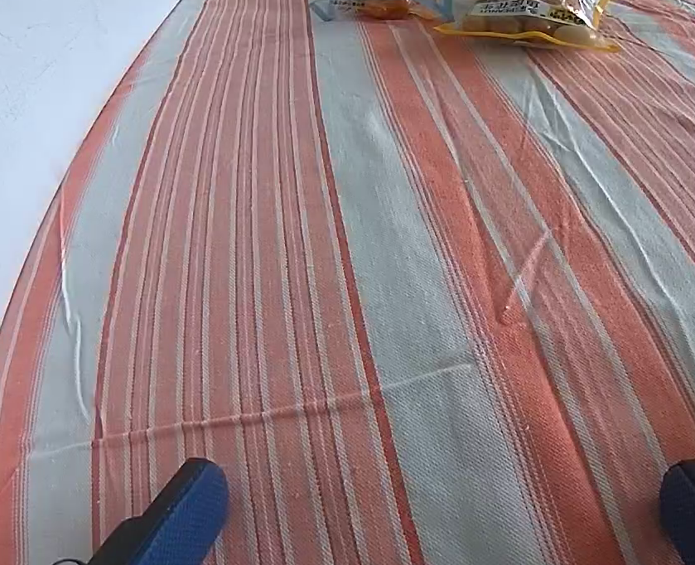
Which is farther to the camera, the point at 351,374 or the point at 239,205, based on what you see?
the point at 239,205

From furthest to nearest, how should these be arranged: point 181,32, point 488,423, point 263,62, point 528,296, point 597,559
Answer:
point 181,32
point 263,62
point 528,296
point 488,423
point 597,559

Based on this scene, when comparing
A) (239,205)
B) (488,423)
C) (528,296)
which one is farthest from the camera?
(239,205)

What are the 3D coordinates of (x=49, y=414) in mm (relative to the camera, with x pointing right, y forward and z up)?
(-93, 134, -37)

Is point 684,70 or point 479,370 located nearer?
point 479,370

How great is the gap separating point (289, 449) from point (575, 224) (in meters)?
0.11

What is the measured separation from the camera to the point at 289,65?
0.804 feet

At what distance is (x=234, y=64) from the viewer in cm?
25.8

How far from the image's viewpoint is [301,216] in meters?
0.17

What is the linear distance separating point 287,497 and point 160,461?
0.04 m

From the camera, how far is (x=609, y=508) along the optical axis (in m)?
0.09

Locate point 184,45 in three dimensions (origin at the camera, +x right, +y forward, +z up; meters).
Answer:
(-0.110, 0.295, 0.152)

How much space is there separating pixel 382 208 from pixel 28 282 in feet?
0.46

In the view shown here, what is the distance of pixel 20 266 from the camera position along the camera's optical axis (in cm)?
17.8

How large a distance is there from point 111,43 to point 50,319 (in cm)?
19.0

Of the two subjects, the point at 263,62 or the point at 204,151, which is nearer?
the point at 204,151

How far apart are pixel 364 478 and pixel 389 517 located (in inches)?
0.43

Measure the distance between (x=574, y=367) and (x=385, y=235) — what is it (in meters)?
0.07

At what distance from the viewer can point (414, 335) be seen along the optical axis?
13.1 centimetres

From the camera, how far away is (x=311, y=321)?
0.458 ft

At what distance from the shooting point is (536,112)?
19.1cm

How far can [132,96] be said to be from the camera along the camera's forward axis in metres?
0.26

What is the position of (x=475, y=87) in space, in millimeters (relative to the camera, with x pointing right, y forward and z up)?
(53, 208, 86)
